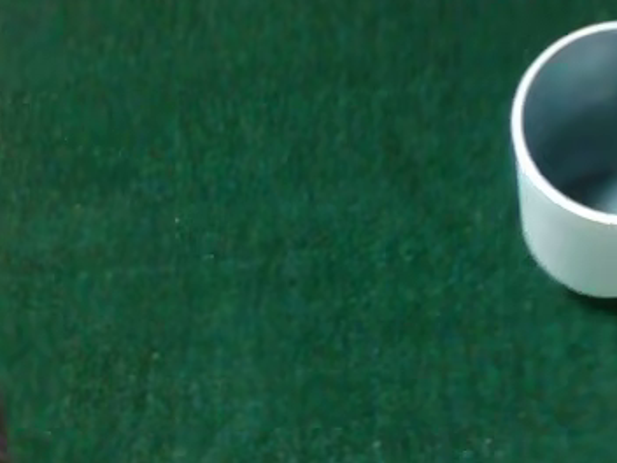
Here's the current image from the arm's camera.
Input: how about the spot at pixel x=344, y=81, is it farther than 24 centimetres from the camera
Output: yes
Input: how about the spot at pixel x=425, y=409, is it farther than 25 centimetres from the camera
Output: yes
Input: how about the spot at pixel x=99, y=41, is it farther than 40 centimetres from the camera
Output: yes
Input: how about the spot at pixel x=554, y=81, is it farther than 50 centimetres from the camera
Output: no
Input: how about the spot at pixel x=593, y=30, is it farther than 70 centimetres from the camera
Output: no
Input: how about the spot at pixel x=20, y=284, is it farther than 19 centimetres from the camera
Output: yes
